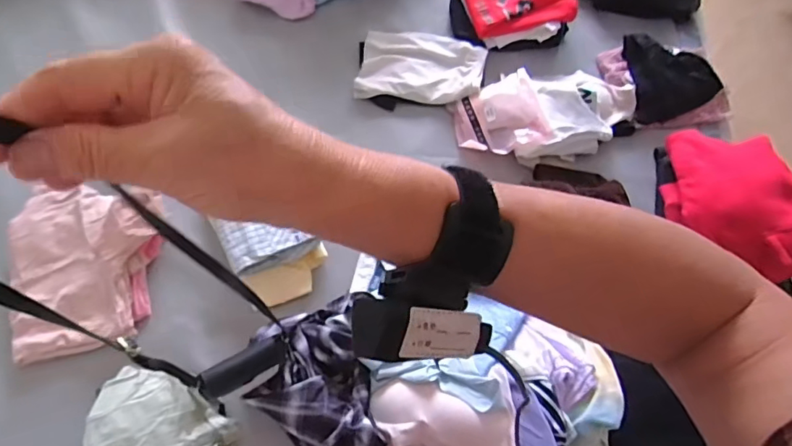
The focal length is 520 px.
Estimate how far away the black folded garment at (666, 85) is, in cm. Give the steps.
Edges: (632, 81), (721, 81)
True size ≈ 18.8 cm
Apparent size = 721 - 632 = 89 px
Depth = focal length × true size / apparent size = 520 × 18.8 / 89 = 109.8 cm
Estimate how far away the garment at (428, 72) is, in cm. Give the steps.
Edges: (361, 63), (483, 73)
True size ≈ 25.4 cm
Apparent size = √((483 - 361)² + (73 - 63)²) = 122 px
Depth = focal length × true size / apparent size = 520 × 25.4 / 122 = 108.3 cm
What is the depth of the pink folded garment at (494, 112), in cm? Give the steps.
Edges: (455, 137), (539, 102)
True size ≈ 18.1 cm
Apparent size = √((539 - 455)² + (137 - 102)²) = 91 px
Depth = focal length × true size / apparent size = 520 × 18.1 / 91 = 103.4 cm
